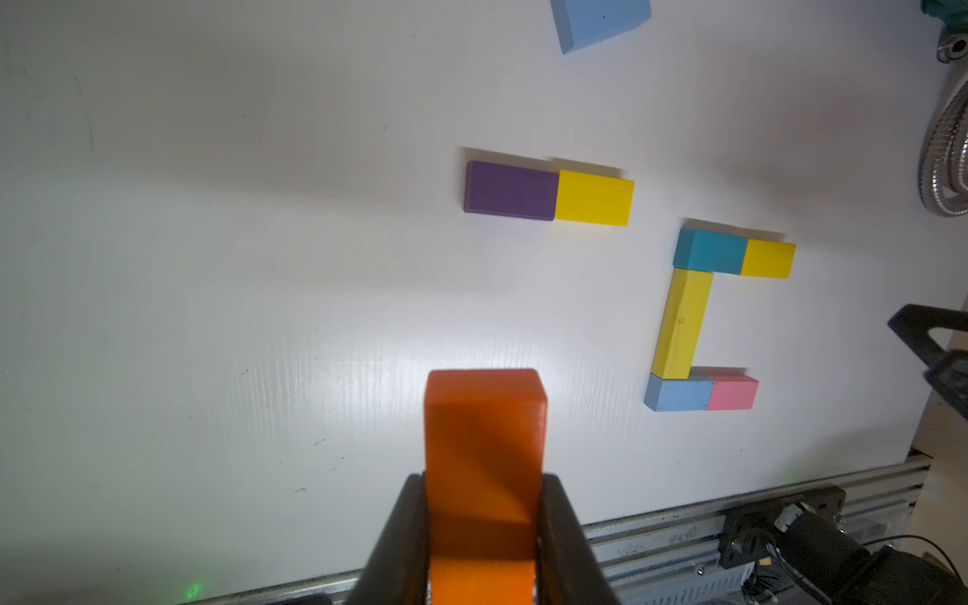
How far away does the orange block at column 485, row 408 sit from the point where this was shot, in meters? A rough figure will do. approx. 0.07 m
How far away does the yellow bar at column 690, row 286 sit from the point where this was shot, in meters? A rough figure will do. approx. 0.27 m
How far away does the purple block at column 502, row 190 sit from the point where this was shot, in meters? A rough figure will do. approx. 0.21 m
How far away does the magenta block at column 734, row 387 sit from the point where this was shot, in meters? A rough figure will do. approx. 0.31 m
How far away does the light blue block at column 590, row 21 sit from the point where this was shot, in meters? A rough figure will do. approx. 0.21 m
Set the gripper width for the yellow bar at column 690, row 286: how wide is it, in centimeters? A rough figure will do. approx. 3 cm
